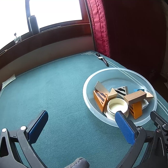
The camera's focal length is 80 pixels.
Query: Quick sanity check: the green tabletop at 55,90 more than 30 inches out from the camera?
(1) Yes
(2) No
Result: (2) No
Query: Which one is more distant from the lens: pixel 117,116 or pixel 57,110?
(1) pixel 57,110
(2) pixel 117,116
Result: (1) pixel 57,110
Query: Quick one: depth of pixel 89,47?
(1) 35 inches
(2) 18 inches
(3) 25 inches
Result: (3) 25 inches
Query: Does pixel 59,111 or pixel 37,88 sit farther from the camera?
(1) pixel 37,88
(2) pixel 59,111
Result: (1) pixel 37,88
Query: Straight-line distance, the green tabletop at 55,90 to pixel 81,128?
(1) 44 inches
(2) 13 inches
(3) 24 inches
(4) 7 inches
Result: (4) 7 inches
